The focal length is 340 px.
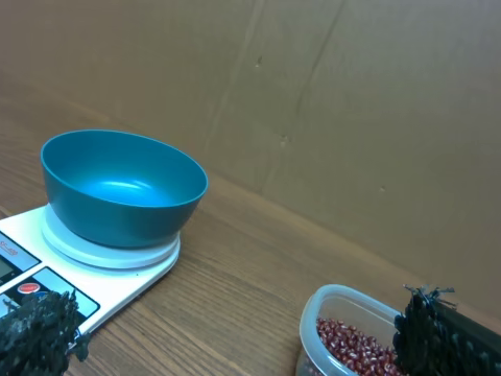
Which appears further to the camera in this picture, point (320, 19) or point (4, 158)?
point (320, 19)

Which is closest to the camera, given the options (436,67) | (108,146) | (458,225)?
(108,146)

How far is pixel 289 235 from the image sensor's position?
55.7 cm

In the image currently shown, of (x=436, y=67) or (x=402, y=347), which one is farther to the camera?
(x=436, y=67)

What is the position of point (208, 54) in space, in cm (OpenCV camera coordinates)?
(-8.1, -25.3, 63.9)

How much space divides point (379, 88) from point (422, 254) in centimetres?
29.0

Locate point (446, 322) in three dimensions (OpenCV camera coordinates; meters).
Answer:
(0.045, 0.031, 0.078)

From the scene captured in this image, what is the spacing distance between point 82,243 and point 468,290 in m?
0.594

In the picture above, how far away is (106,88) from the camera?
736 mm

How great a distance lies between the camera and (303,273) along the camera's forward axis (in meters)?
0.474

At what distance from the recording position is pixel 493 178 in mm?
522

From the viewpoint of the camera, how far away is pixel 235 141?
65.9 cm

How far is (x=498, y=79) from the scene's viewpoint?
492 millimetres

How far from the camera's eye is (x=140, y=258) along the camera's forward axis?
1.064ft

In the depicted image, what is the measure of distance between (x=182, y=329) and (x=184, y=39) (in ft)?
1.769

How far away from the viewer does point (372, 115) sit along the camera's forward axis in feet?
1.848

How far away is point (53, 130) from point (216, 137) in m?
0.294

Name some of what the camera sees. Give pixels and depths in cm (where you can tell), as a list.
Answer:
- clear plastic tub (329,313)
- brown cardboard wall (412,115): 54.2 cm
- white scale (10,266): 28.5 cm
- empty deep blue bowl (123,188): 41.2 cm
